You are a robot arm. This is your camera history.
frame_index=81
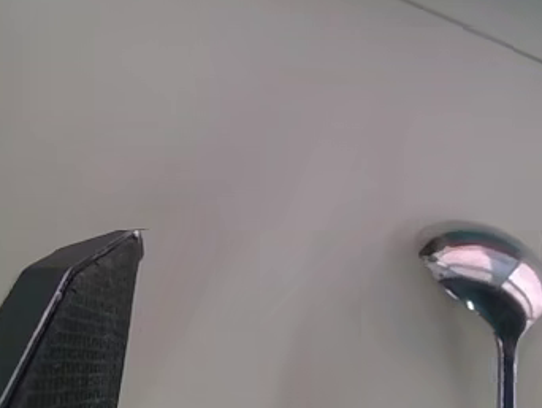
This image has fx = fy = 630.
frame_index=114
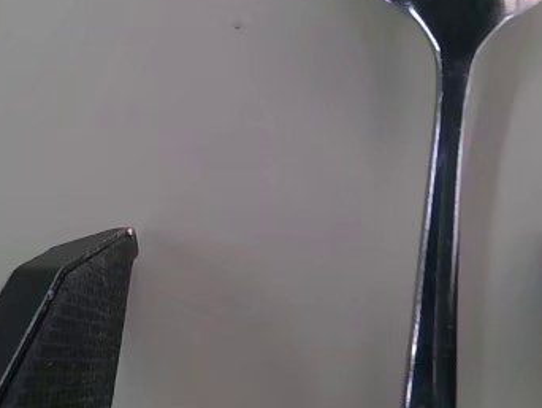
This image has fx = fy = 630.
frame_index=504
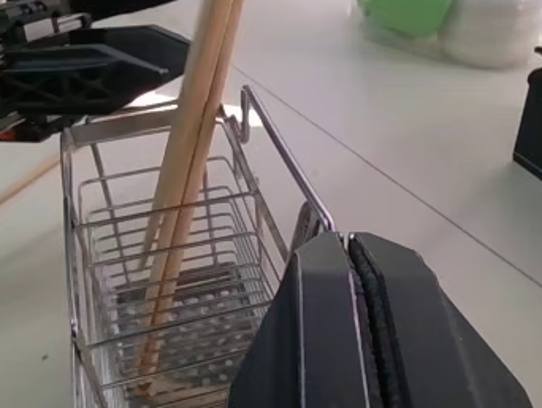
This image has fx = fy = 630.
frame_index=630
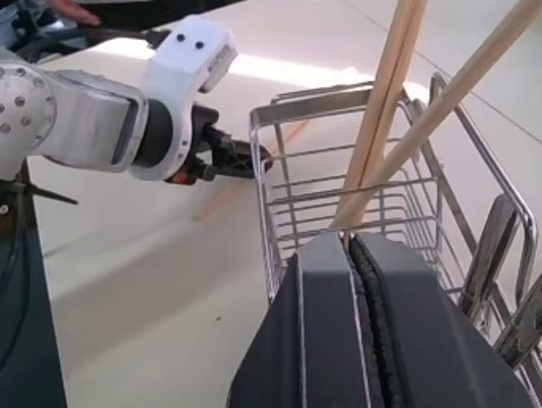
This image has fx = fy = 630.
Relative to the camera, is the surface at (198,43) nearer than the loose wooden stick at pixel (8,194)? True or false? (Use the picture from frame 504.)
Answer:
True
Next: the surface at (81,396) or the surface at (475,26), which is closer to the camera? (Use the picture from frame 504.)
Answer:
Measured from the camera, the closer of the surface at (81,396) and the surface at (475,26) is the surface at (81,396).
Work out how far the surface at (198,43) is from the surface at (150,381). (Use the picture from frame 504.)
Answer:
Measured point to point, the surface at (198,43) and the surface at (150,381) are 17.8 centimetres apart.
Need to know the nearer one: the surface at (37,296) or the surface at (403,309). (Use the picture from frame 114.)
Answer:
From the camera's viewpoint, the closer of the surface at (37,296) and the surface at (403,309) is the surface at (37,296).
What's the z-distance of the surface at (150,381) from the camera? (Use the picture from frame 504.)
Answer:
The depth of the surface at (150,381) is 33.3 centimetres.
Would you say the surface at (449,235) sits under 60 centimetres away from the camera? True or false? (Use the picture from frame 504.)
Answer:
True
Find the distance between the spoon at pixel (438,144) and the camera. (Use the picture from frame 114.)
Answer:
The camera is separated from the spoon at pixel (438,144) by 10.1 centimetres.
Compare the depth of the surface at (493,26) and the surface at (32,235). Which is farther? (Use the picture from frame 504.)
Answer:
For the surface at (493,26) versus the surface at (32,235), the deeper object is the surface at (493,26).
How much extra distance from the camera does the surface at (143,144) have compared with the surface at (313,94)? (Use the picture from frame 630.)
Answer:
The camera's distance to the surface at (143,144) is greater than its distance to the surface at (313,94) by 7.1 centimetres.
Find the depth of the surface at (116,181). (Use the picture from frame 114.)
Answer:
From where the picture was taken, the surface at (116,181) is about 11.0 centimetres away.
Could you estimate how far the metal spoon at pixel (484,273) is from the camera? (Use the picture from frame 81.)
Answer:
The camera sees the metal spoon at pixel (484,273) at a depth of 17.6 centimetres.
